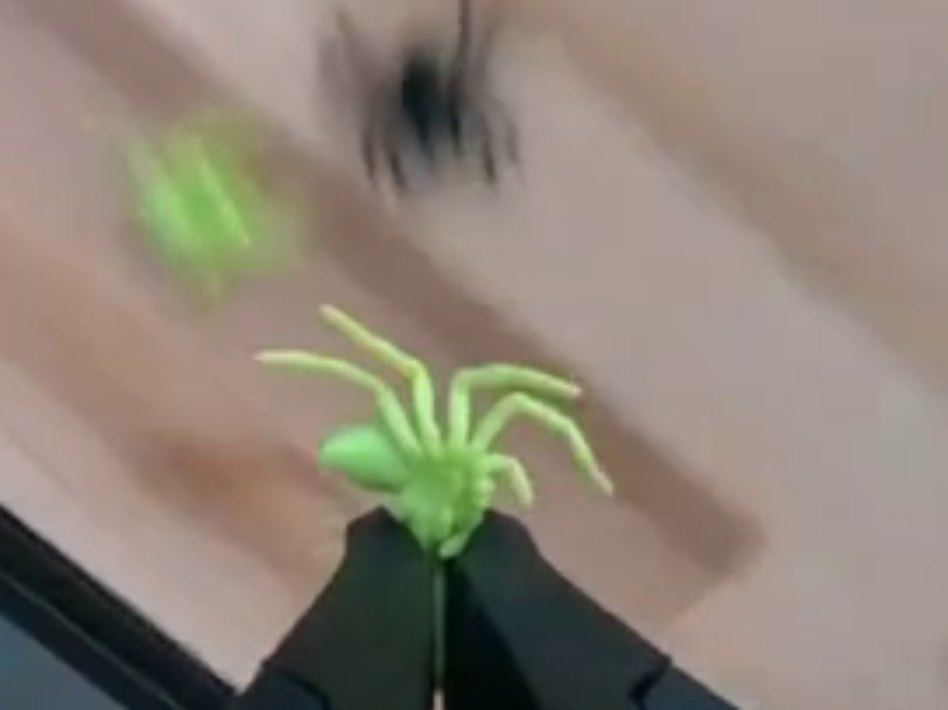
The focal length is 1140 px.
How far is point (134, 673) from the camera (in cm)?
23.2
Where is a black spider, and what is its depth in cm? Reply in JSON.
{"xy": [432, 110], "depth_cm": 17.8}
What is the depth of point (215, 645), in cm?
22.7
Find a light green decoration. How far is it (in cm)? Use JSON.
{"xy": [215, 218], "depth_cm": 19.2}
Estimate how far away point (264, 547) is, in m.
0.22
